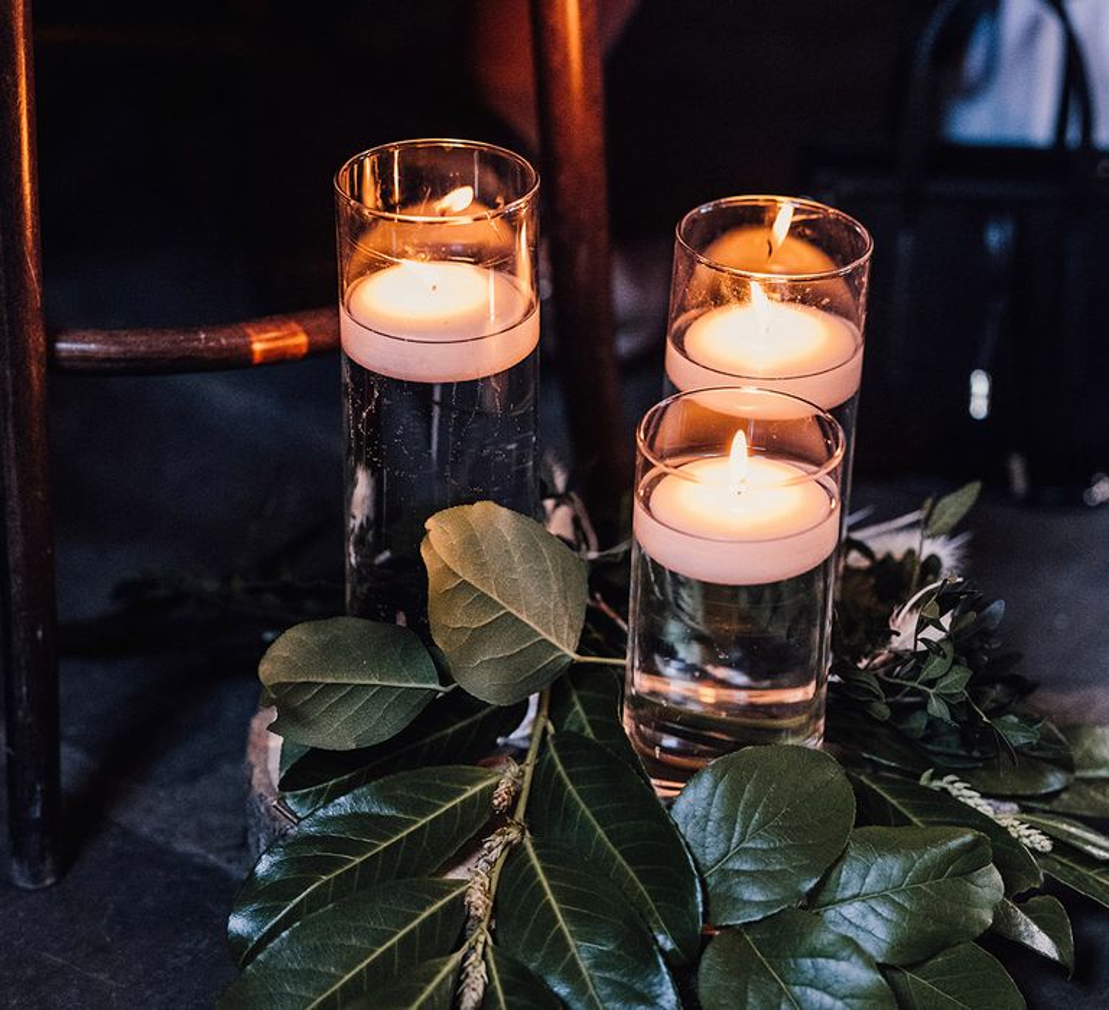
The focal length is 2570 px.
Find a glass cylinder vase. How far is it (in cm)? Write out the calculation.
Position in the image: (435, 352)
Endpoints: (409, 621), (452, 140)
Apparent span = √((452 - 409)² + (621 - 140)²) = 483 px
Real span ≈ 19.5 cm
Depth = focal length · real span / apparent span = 2570 · 19.5 / 483 = 103.8 cm
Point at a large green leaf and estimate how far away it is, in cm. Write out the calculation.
Position in the image: (360, 847)
Endpoints: (227, 925), (496, 772)
Apparent span = √((496 - 227)² + (925 - 772)²) = 309 px
Real span ≈ 12.1 cm
Depth = focal length · real span / apparent span = 2570 · 12.1 / 309 = 100.6 cm
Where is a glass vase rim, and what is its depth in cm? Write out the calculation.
Position in the image: (441, 217)
Endpoints: (332, 181), (539, 181)
Apparent span = 539 - 332 = 207 px
Real span ≈ 8.3 cm
Depth = focal length · real span / apparent span = 2570 · 8.3 / 207 = 103.0 cm
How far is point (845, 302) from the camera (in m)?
1.061
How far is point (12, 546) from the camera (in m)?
1.087
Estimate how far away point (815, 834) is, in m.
0.975
